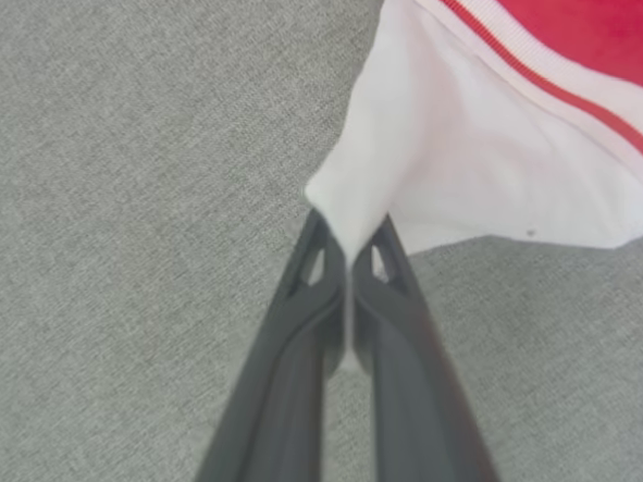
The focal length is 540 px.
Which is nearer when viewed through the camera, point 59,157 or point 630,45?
point 630,45

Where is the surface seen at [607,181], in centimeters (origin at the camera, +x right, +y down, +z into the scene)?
(8.1, -1.7, 14.3)

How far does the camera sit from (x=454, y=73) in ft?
0.50

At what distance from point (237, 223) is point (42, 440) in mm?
114

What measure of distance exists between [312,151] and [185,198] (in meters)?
0.05

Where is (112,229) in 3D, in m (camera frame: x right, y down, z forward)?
(-0.078, -0.005, 0.206)

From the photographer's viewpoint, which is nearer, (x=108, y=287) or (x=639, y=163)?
(x=639, y=163)

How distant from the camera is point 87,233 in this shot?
0.21m

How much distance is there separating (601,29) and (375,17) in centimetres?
7.4

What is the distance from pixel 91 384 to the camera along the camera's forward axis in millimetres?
212

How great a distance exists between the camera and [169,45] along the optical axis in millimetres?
198

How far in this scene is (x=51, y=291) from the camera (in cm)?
21.4

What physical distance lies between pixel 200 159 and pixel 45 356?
0.318 ft

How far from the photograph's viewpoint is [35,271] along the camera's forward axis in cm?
21.5

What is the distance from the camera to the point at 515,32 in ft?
0.50

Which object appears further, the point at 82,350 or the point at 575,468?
the point at 82,350

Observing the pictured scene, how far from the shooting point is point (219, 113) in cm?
19.4
